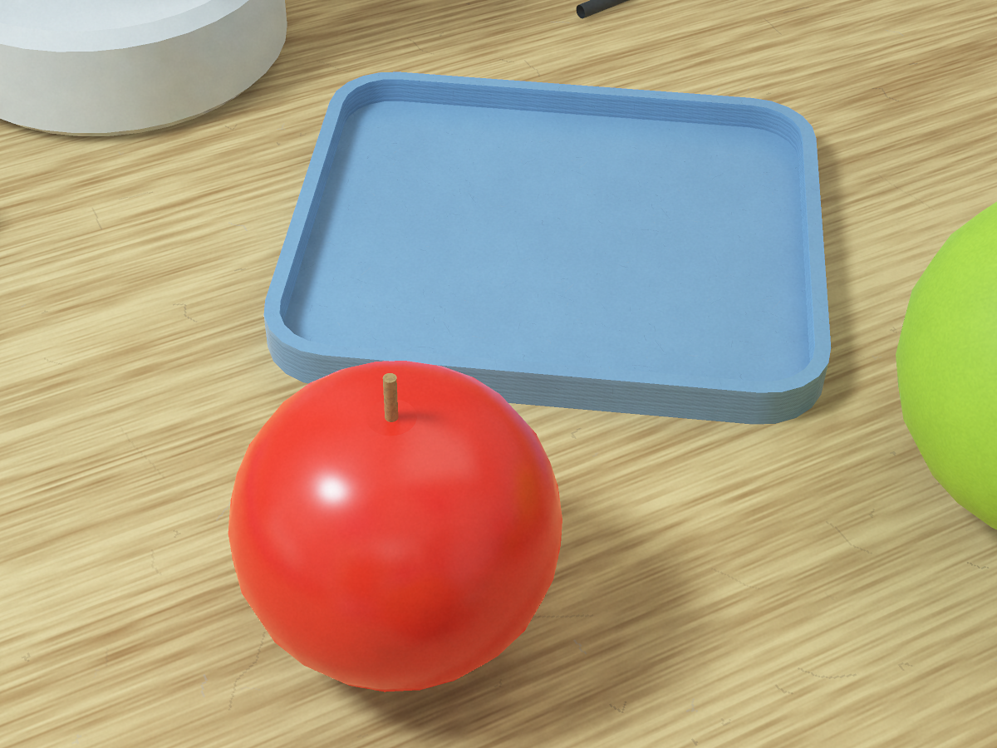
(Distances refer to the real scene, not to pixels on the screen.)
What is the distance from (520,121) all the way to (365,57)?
0.061m

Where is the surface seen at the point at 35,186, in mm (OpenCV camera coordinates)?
(-129, -52, 427)

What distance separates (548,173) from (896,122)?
0.109 m

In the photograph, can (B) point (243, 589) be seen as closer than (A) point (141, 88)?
Yes

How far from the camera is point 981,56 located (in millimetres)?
483

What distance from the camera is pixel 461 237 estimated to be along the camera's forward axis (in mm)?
410

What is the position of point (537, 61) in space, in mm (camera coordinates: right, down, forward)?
(12, -97, 476)

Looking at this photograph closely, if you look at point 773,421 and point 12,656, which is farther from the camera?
point 773,421

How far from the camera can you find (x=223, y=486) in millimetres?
349

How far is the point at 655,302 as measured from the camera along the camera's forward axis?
0.392 meters

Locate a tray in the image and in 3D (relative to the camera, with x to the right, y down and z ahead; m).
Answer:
(562, 246), at (0.017, -0.034, 0.408)

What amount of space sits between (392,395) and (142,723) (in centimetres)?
8.8

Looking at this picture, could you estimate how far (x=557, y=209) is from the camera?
0.419 meters

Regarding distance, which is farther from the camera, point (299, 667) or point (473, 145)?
point (473, 145)

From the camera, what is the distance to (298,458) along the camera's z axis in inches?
11.02

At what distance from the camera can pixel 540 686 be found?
1.024ft

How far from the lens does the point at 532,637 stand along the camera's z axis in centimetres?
32.1

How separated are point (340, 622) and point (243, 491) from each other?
0.032 m
